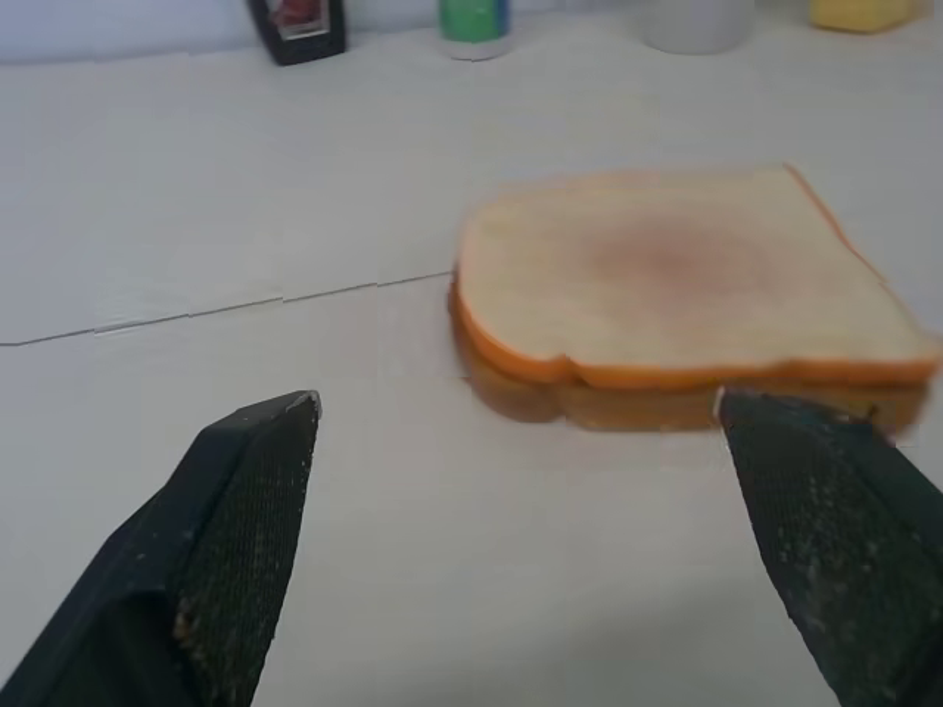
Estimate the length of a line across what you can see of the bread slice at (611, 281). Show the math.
Physical size ~ 14.7 cm
Opposite edges: (456, 284), (878, 276)
Apparent size = sqrt((878 - 456)**2 + (284 - 276)**2) = 422 px
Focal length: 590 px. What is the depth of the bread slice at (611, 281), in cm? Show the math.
Distance = focal length * physical size / apparent size = 590 * 14.7 / 422 = 20.6 cm
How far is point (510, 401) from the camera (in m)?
0.18
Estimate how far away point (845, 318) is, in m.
0.18
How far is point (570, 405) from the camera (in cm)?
17.9
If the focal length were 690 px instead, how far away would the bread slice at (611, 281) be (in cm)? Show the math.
Distance = focal length * physical size / apparent size = 690 * 14.7 / 422 = 24.0 cm
